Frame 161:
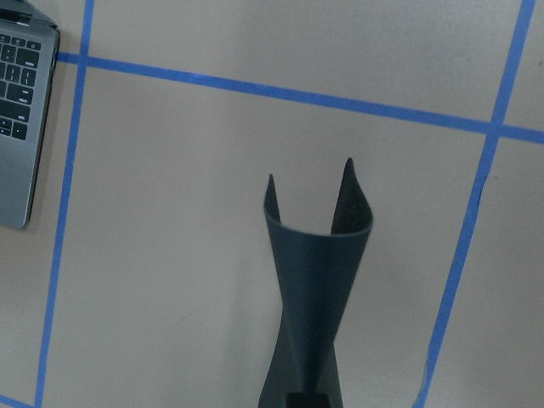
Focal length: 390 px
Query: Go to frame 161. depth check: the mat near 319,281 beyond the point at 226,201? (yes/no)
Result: no
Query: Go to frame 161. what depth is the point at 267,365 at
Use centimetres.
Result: 39.0
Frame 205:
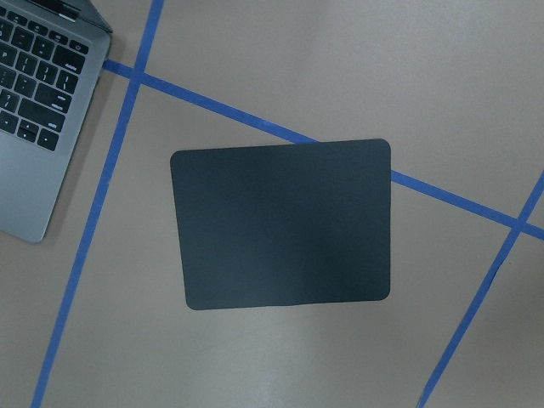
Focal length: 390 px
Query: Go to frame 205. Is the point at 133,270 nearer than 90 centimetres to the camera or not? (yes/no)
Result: yes
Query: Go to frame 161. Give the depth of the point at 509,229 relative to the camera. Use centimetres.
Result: 33.4
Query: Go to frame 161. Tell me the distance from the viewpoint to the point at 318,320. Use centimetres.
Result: 11.2
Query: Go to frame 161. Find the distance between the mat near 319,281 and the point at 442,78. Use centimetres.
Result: 28.8
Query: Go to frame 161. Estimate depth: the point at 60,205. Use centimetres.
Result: 41.9
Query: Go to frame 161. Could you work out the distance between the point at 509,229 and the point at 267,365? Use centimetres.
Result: 25.5
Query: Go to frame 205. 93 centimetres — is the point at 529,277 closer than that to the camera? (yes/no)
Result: yes
